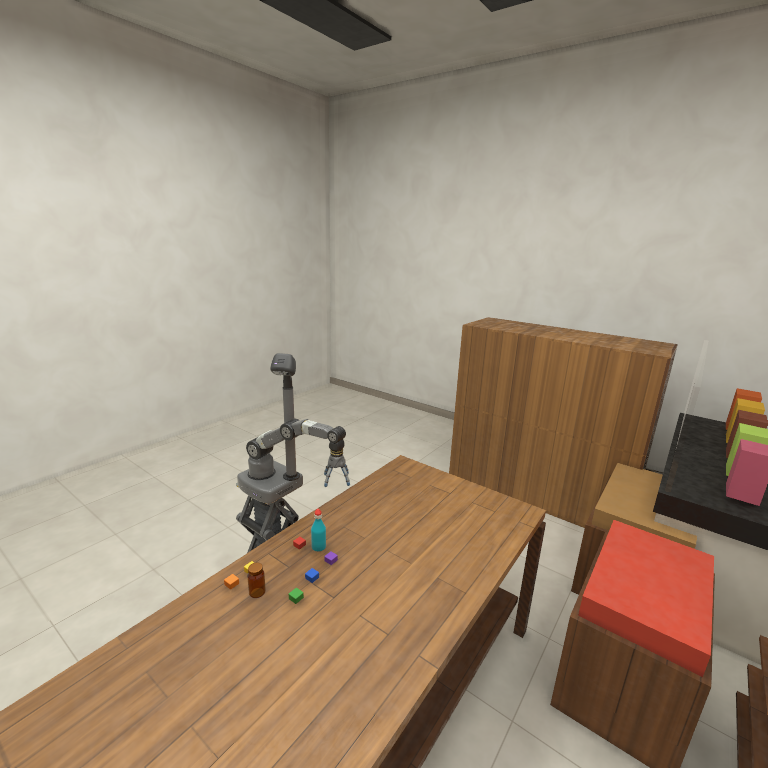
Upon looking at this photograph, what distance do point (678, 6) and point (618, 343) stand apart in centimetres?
258.8

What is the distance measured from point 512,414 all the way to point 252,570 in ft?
8.788

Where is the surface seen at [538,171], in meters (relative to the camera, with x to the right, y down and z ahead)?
(1.578, -2.170, 4.405)

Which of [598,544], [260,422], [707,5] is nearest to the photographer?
[598,544]

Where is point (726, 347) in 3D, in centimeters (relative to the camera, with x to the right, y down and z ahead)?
(304.3, -32.4, 383.2)

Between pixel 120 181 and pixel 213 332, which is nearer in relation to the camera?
pixel 120 181

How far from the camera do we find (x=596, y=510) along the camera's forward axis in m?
2.768

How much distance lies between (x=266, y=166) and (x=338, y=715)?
5.465 m

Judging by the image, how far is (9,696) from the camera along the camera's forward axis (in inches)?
86.66

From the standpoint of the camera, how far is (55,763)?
1.214 meters

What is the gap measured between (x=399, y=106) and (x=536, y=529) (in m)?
5.011

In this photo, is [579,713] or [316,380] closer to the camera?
[579,713]

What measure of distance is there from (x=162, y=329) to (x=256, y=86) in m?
2.944

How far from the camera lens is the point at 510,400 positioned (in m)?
3.772

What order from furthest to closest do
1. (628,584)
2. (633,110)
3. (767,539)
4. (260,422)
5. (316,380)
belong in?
1. (316,380)
2. (260,422)
3. (633,110)
4. (767,539)
5. (628,584)

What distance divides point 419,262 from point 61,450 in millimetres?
4373

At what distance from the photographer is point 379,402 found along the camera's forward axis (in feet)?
20.480

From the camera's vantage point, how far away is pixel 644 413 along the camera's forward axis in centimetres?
316.0

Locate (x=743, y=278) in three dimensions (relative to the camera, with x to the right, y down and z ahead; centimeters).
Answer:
(304.4, -89.3, 365.2)

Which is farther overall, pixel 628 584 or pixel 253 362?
pixel 253 362

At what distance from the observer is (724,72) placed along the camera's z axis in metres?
3.422

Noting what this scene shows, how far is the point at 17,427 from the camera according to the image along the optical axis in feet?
12.476

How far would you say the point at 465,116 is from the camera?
15.456 ft
